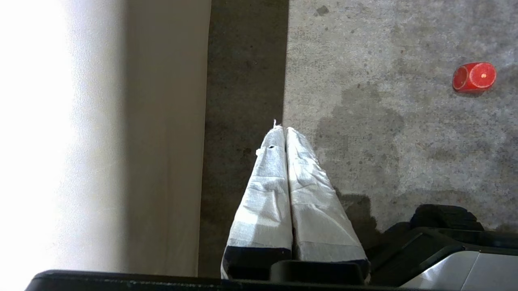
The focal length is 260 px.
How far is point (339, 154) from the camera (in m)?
0.559
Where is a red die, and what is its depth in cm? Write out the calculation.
Location: (474, 76)
Edge pixels: (474, 62), (474, 93)
Size in pixels = 93 - 62 = 31 px
Real size ~ 5.7 cm
Distance from the camera = focal length * real size / size in pixels = 260 * 5.7 / 31 = 47.8 cm
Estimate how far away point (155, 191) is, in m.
0.201
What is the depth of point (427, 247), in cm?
33.8
